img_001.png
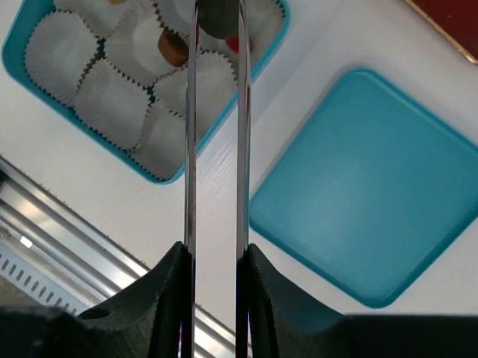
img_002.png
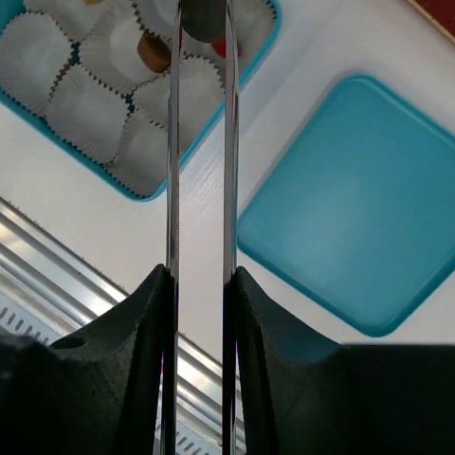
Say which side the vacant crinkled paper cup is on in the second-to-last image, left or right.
Left.

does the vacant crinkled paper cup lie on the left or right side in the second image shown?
Left.

